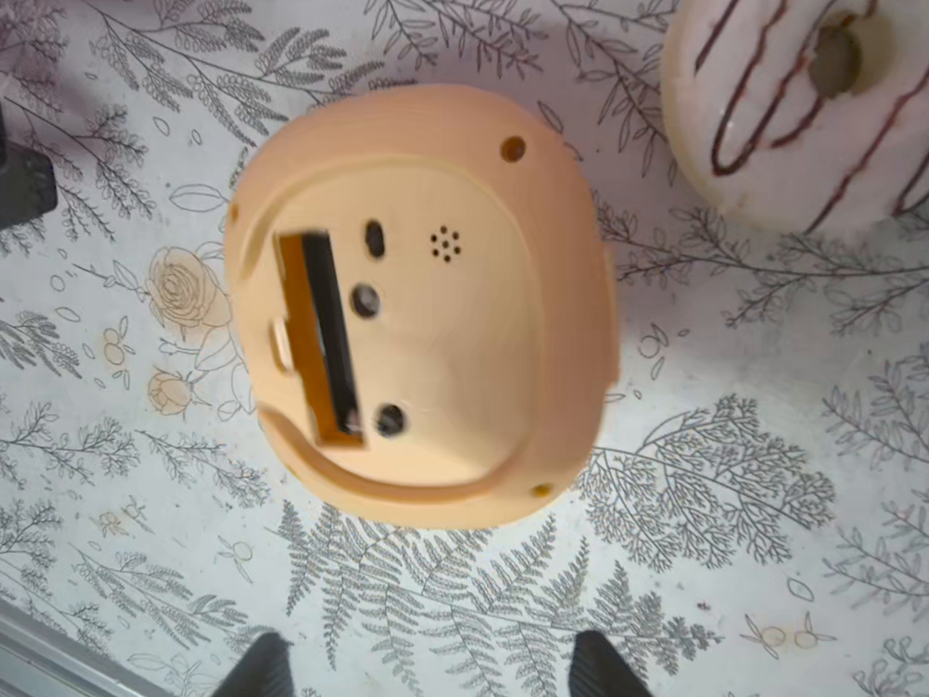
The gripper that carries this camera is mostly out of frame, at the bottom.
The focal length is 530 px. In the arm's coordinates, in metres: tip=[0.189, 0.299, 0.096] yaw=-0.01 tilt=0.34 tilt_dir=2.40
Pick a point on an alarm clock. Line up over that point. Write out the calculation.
Alarm clock: at (421, 264)
Where the gripper would land: (500, 464)
Error right in the image ≈ -0.011 m
Error up in the image ≈ 0.065 m
Image right, in the arm's axes = (cos(yaw), sin(yaw)) = (cos(-0.01), sin(-0.01)) = (1.000, -0.010)
Image up, in the arm's axes = (-sin(yaw), cos(yaw)) = (0.010, 1.000)
Move = error right · image right + error up · image up = -0.011 · (1.000, -0.010) + 0.065 · (0.010, 1.000) = (-0.010, 0.065) m
Goal = tip + move = (0.189, 0.299) + (-0.010, 0.065) = (0.179, 0.364) m
Distance to move = √((-0.010)² + 0.065²) = 0.066 m
Lined up already (within 0.02 m)? 0.066 ≥ 0.02, so no
